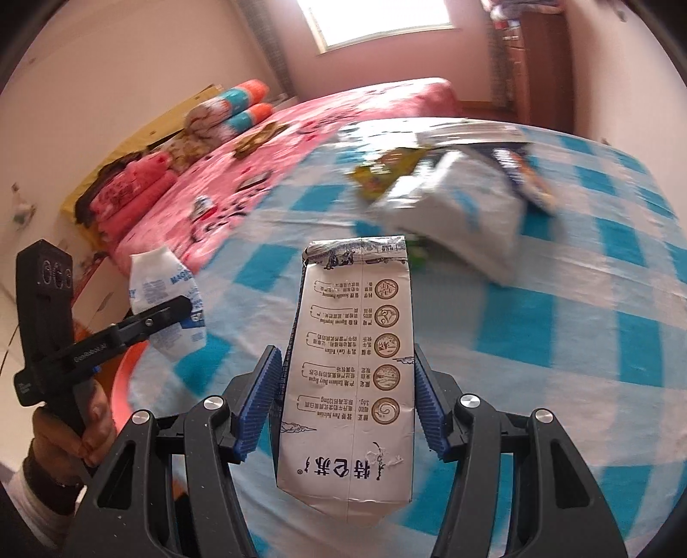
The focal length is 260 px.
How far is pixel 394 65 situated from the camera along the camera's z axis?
6.267ft

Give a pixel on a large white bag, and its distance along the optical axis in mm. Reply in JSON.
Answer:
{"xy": [464, 215], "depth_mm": 170}

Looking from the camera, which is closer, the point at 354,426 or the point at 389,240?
the point at 354,426

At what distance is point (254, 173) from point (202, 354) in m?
0.786

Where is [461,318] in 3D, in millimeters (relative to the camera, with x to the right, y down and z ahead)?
(76, 23, 162)

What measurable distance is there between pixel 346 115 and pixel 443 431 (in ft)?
3.661

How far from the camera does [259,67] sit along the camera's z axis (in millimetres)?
2239

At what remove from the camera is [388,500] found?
2.89 inches

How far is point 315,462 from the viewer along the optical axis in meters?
0.084

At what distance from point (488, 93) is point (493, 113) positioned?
0.282 meters

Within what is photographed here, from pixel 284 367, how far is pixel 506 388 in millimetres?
123

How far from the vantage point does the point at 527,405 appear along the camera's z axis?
0.371 ft

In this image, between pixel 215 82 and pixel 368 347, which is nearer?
pixel 368 347

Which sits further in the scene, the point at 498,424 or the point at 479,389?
the point at 479,389

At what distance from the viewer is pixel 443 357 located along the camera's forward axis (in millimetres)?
150

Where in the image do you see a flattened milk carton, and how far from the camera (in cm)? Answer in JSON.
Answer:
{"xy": [352, 344], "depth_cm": 10.9}

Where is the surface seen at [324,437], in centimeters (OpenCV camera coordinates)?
(-0.8, 5.9, 8.9)

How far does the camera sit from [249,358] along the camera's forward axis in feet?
0.629

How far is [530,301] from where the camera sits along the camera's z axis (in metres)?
0.150

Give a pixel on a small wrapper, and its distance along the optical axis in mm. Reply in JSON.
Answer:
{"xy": [528, 176], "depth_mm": 186}

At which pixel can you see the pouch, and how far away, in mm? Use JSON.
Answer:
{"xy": [159, 277], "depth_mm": 169}
